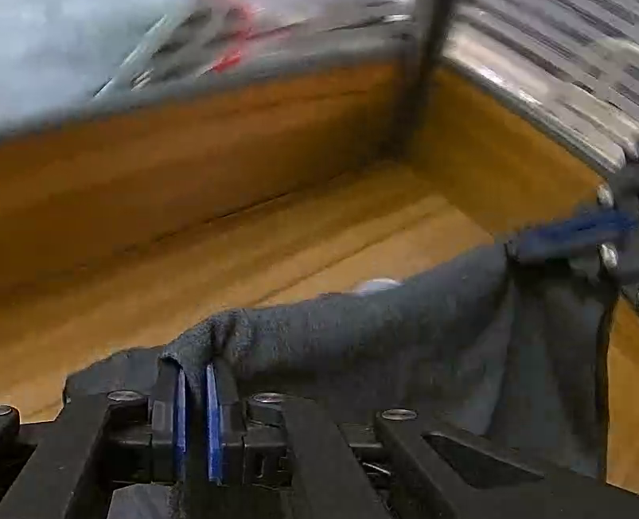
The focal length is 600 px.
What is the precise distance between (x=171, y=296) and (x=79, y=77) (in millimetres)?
178

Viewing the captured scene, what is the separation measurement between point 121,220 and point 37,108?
0.12 m

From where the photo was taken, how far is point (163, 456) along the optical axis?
0.10 metres

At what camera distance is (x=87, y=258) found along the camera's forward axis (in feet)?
1.43

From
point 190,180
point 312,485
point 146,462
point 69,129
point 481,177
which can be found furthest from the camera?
point 481,177

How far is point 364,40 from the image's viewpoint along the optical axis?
0.52 meters

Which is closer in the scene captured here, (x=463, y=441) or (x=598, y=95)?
(x=463, y=441)

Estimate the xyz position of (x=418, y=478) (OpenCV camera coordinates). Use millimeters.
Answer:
(15, 31, 82)

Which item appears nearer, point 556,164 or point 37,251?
point 37,251

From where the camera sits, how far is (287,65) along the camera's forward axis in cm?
47.2

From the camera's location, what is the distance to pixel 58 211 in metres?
0.39

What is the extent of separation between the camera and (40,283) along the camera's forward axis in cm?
41.5

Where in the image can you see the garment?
[399, 340]

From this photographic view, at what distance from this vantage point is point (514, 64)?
0.52 metres

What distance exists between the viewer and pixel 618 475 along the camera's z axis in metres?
0.41

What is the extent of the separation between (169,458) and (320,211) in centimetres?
47.1

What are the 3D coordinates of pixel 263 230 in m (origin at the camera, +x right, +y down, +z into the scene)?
(-0.050, -0.025, 0.524)

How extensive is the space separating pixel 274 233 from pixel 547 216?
26.2cm
